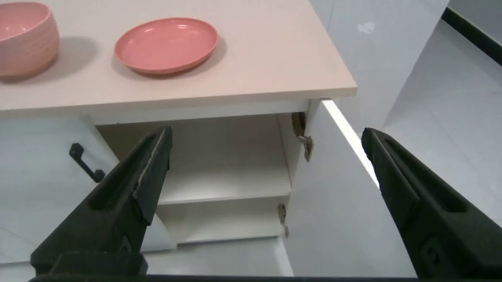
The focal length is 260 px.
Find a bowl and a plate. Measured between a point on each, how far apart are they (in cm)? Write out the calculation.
Bowl: pixel (23, 39), depth: about 36.4 cm
Plate: pixel (167, 45), depth: about 46.0 cm
Difference across the image: about 17.5 cm
Depth difference = 46.0 - 36.4 = 9.6 cm
Total distance = sqrt(difference across the image^2 + depth difference^2) = sqrt(17.5^2 + 9.6^2) = 20.0 cm
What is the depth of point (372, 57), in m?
1.085
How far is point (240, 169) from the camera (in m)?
0.733
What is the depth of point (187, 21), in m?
0.493
